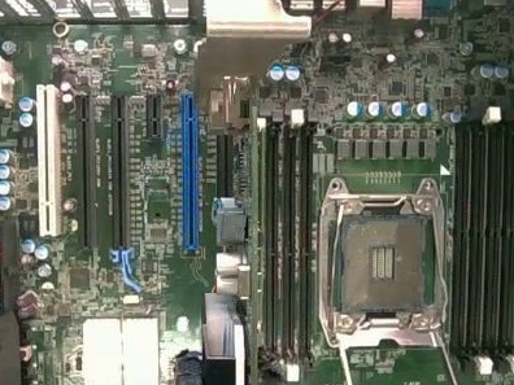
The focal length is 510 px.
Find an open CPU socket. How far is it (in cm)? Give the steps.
Position in the image: (380, 261)
Opposite edges: (319, 315), (446, 299)
Span in pixels = √((446 − 319)² + (315 − 299)²) = 128 px
Physical span ≈ 7.9 cm
Distance = focal length × physical span / span in pixels = 510 × 7.9 / 128 = 31.5 cm
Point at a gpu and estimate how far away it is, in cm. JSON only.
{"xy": [223, 346], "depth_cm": 13.5}
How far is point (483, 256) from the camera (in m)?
0.309
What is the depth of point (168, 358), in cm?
30.9
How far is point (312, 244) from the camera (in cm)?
30.7
